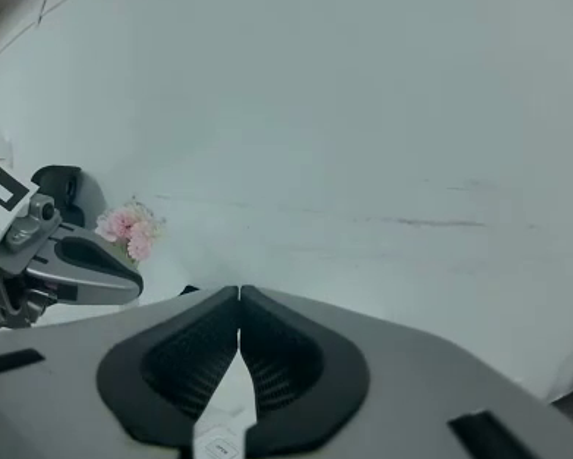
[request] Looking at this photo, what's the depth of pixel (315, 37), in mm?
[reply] 457 mm
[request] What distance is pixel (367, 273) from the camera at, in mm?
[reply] 618 mm
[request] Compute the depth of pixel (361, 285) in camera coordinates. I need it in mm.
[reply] 628 mm
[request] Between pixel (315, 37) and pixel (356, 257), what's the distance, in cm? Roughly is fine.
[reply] 60 cm
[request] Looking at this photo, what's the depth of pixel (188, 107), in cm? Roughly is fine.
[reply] 53 cm
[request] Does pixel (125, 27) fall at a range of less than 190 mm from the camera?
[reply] no
